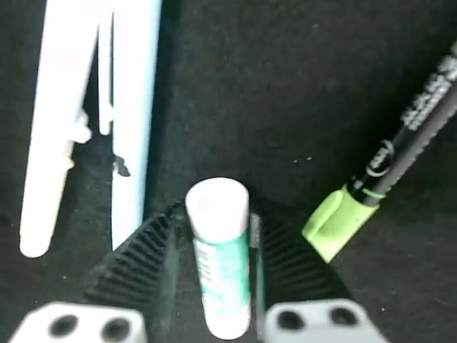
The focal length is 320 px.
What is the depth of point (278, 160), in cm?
11.3
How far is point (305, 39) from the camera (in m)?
0.090
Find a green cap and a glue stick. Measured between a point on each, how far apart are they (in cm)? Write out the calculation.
Green cap: at (340, 214), depth ≈ 11.1 cm
Glue stick: at (218, 200), depth ≈ 11.6 cm
Gap in the image plane ≈ 4.2 cm
Depth gap = 11.6 - 11.1 = 0.5 cm
Total distance = √(gap in the image plane² + depth gap²) = √(4.2² + 0.5²) = 4.2 cm
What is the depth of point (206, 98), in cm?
10.3
